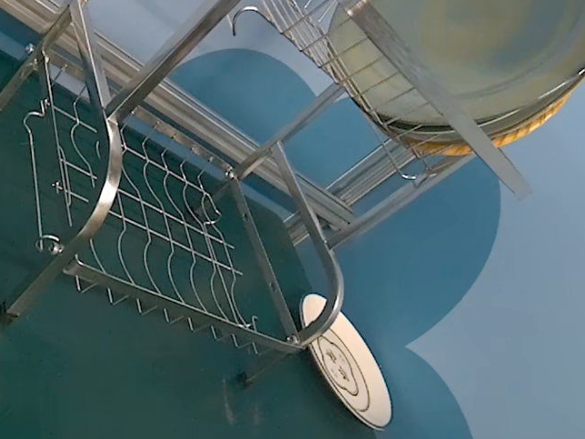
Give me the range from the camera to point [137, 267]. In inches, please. 23.9 in
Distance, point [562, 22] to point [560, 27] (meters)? 0.004 m
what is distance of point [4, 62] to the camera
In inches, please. 23.9 in
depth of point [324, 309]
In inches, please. 25.1 in
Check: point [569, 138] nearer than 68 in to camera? yes
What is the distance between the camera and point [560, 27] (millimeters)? 546 mm
